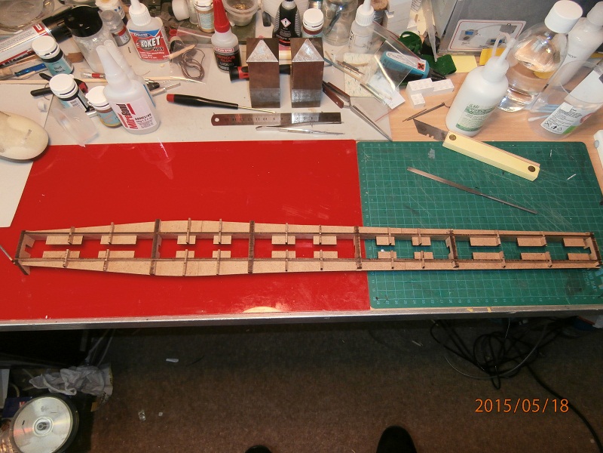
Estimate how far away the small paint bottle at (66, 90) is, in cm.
54.5
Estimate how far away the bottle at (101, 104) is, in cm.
52.4
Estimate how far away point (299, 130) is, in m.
0.546
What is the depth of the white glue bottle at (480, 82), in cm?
49.6
